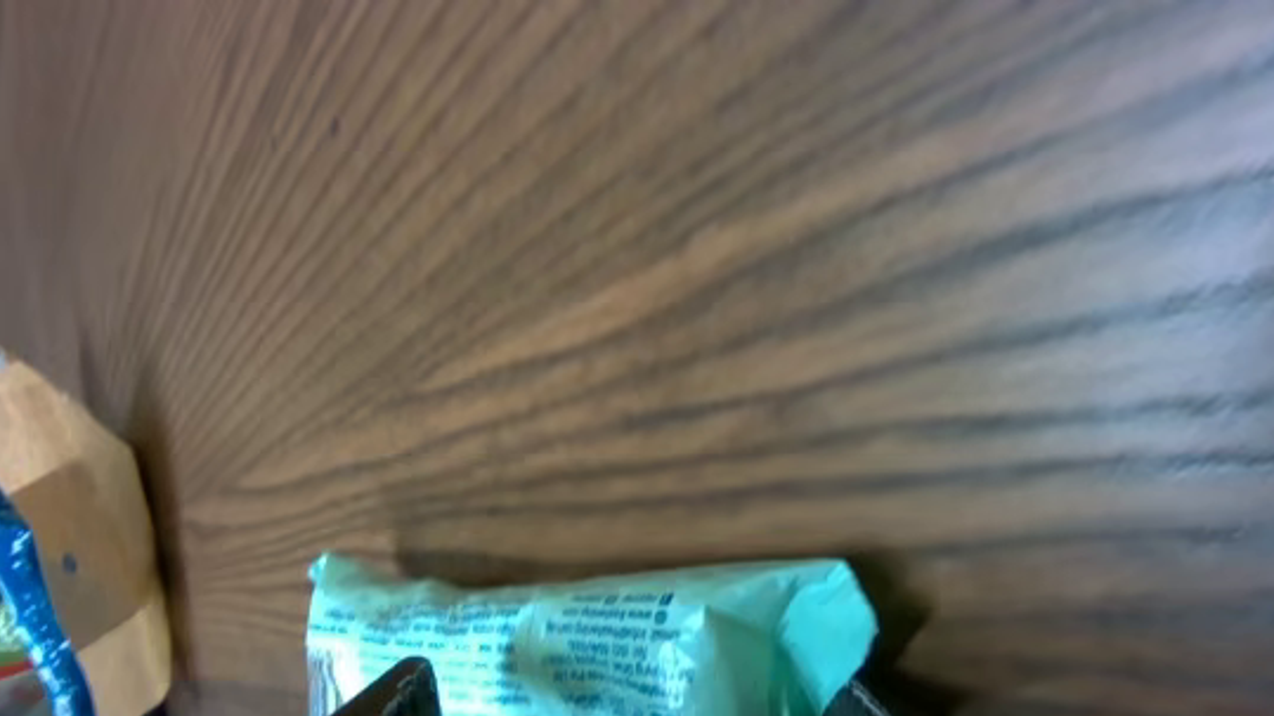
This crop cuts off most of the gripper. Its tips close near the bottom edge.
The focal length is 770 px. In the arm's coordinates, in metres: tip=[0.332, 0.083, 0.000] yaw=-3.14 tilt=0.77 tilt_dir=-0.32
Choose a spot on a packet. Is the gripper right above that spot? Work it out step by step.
Packet: pixel (589, 686)
Going straight down, the gripper lands at: (629, 703)
Error right in the image: about -0.008 m
Error up in the image: about -0.002 m
Image right, in the arm's axes = (cos(yaw), sin(yaw)) = (cos(-3.14), sin(-3.14)) = (-1.000, -0.002)
Image up, in the arm's axes = (-sin(yaw), cos(yaw)) = (0.002, -1.000)
Move = error right * image right + error up * image up = -0.008 * (-1.000, -0.002) + (-0.002) * (0.002, -1.000) = (0.008, 0.002) m
Target = tip + move = (0.332, 0.083) + (0.008, 0.002) = (0.340, 0.085) m
Length of the move = sqrt(0.008^2 + 0.002^2) = 0.008 m
Lined up (within 0.02 m)? 0.008 < 0.02, so yes
